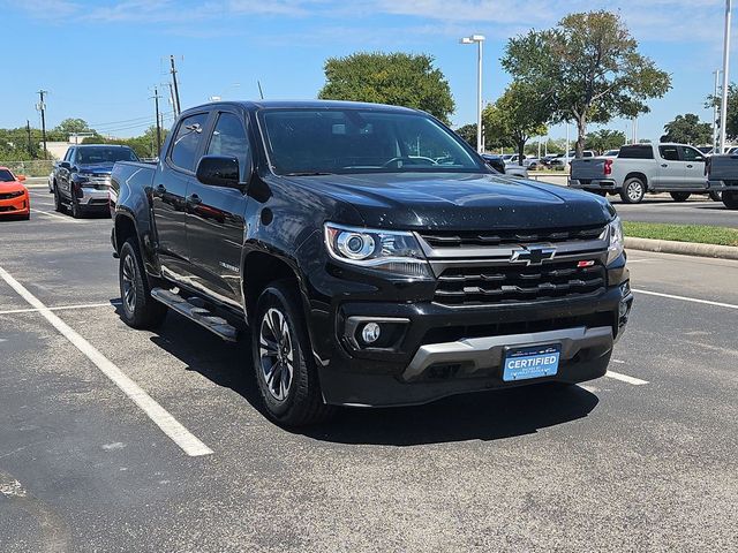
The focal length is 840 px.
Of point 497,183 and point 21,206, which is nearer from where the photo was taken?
point 497,183

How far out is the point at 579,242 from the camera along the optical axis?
4359 millimetres

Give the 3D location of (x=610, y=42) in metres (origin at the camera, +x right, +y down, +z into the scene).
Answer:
(12.60, -12.24, 43.66)

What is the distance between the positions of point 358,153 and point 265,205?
0.92 meters

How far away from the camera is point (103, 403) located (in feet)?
17.2

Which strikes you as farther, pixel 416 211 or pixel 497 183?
pixel 497 183

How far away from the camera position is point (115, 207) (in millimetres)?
7750

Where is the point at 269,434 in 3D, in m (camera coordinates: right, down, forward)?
(-0.55, 0.87, 4.61)

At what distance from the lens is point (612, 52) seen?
1742 inches

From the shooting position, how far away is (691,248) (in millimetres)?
12750

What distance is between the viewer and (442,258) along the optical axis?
4.00m

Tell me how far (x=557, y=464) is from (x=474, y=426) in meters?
0.68

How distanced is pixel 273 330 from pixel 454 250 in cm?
123

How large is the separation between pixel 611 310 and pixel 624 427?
28.1 inches

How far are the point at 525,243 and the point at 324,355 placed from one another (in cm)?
114

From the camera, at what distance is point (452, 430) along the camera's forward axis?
4664 millimetres

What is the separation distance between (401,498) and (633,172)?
24.0 meters

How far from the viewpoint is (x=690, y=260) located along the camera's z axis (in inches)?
479

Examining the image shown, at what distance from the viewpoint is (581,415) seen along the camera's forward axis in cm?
495

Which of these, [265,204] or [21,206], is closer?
[265,204]

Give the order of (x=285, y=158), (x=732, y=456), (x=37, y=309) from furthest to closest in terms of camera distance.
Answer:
(x=37, y=309) → (x=285, y=158) → (x=732, y=456)

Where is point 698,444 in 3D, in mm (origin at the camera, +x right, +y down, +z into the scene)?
(1748, 891, 4445)

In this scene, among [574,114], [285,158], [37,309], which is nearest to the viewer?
[285,158]
